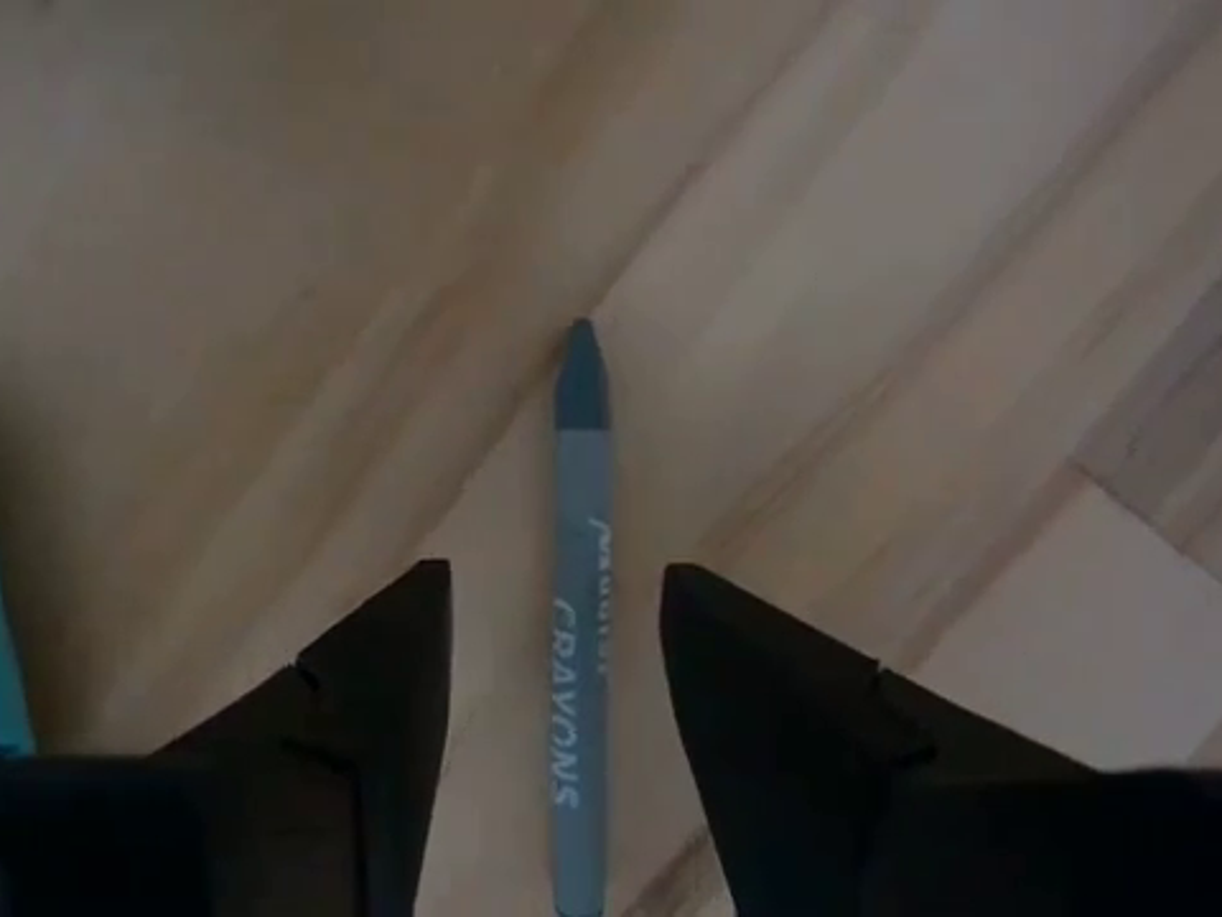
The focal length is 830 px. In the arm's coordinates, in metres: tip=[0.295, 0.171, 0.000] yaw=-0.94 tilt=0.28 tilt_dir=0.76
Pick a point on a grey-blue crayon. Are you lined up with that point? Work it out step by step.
Grey-blue crayon: at (584, 612)
Going straight down, the gripper lands at: (570, 597)
Gap right in the picture ≈ 0.002 m
Gap up in the picture ≈ -0.003 m
Picture right, in the arm's axes = (cos(yaw), sin(yaw)) = (cos(-0.94), sin(-0.94)) = (0.590, -0.808)
Picture up, in the arm's axes = (-sin(yaw), cos(yaw)) = (0.808, 0.590)
Move = gap right · picture right + gap up · picture up = 0.002 · (0.590, -0.808) + (-0.003) · (0.808, 0.590) = (-0.001, -0.003) m
New position = tip + move = (0.295, 0.171) + (-0.001, -0.003) = (0.294, 0.168) m
Length of the move = √((-0.001)² + (-0.003)²) = 0.003 m
Lined up (within 0.02 m)? 0.003 < 0.02, so yes
